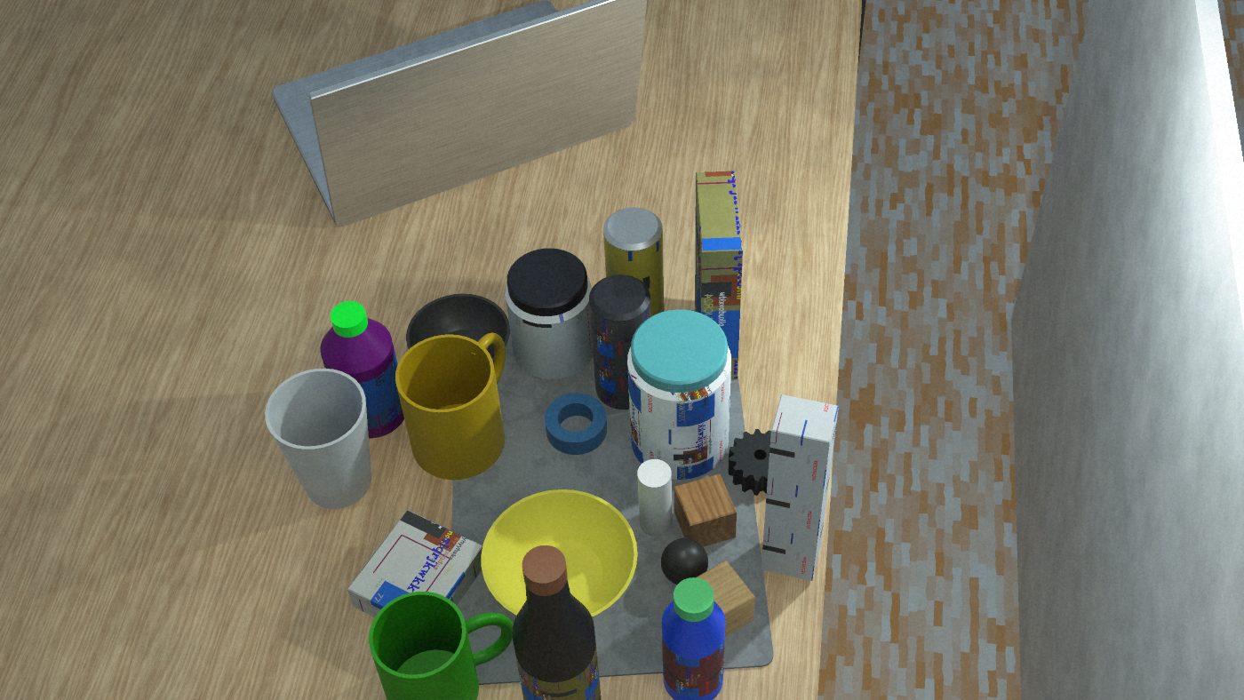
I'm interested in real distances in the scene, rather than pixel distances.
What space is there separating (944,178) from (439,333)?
4.670 ft

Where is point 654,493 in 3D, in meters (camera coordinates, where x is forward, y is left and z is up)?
(1.271, -0.027, -0.119)

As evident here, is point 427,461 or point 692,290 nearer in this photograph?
point 427,461

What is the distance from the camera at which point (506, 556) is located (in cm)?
129.9

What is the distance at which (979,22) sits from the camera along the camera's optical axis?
2.911 meters

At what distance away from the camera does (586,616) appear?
43.58 inches

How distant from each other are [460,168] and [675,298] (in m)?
0.268

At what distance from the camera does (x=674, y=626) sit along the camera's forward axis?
114.8 cm

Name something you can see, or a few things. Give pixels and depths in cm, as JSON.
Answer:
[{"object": "bottle", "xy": [554, 633], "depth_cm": 108.2}]

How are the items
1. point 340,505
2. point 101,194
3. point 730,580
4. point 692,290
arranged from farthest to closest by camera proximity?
point 101,194, point 692,290, point 340,505, point 730,580

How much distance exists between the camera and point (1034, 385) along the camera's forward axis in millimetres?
2159

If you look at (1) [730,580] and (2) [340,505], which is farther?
(2) [340,505]

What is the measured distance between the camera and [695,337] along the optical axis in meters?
1.279

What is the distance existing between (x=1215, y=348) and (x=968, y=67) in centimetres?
167.3

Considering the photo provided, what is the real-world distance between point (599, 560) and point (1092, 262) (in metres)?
0.813

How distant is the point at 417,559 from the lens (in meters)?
1.282

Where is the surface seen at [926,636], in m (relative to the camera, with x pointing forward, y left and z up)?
(2.106, -0.417, -0.393)

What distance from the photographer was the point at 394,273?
1528 mm
